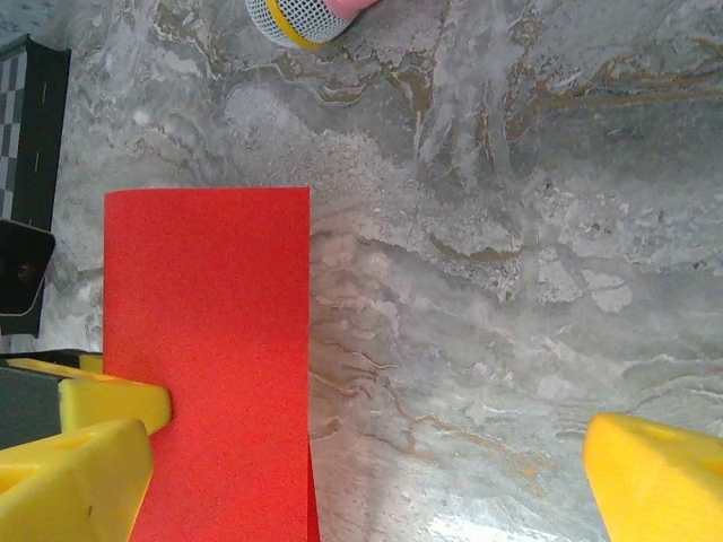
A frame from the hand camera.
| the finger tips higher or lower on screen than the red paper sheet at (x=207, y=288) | lower |
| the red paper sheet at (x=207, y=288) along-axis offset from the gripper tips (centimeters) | 8.5 |
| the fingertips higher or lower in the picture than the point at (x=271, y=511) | higher |
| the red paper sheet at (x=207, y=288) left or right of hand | left |
